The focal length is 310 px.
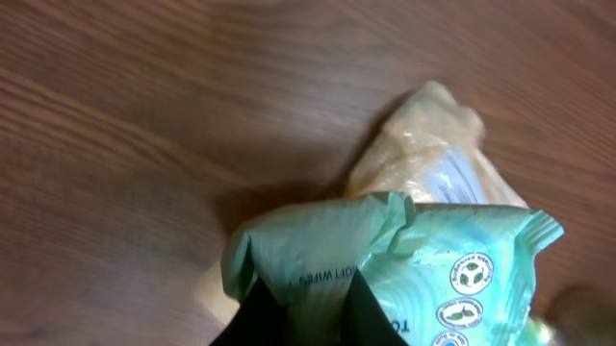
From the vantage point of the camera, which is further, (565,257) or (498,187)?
(565,257)

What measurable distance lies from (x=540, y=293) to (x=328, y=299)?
0.305 metres

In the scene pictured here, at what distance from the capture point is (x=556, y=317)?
291 mm

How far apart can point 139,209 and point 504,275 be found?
0.692 ft

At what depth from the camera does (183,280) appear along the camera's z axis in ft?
0.746

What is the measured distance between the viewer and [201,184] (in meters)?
0.214

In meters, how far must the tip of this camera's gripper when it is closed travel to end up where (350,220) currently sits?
0.026

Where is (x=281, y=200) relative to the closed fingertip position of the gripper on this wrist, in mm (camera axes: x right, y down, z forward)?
(-19, -15, 129)

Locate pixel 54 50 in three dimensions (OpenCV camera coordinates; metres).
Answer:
(-0.150, -0.073, 0.183)

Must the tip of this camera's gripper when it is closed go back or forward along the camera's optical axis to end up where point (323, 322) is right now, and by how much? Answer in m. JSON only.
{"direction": "back", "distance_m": 0.023}

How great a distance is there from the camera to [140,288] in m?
0.224

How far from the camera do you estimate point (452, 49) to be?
0.717 ft

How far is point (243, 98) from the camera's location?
0.674 ft

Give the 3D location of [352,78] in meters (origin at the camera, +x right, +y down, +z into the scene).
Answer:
(0.030, -0.065, 0.213)

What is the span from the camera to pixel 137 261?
219mm

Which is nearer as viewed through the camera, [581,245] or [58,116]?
[58,116]

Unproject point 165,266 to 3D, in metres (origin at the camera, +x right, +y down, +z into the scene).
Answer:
(-0.103, 0.067, 0.223)

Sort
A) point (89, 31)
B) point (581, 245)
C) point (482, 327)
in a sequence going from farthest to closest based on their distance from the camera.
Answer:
point (581, 245), point (89, 31), point (482, 327)

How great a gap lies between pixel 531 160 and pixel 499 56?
0.088 m

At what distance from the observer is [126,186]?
20.7cm

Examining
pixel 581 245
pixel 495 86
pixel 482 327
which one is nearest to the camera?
pixel 482 327

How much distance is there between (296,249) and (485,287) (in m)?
0.069

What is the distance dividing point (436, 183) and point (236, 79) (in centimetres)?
15.8

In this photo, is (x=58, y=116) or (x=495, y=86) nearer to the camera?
(x=58, y=116)

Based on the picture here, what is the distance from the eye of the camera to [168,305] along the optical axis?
0.755ft

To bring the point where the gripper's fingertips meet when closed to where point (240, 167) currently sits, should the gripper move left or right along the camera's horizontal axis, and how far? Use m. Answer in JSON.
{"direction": "left", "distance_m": 0.046}
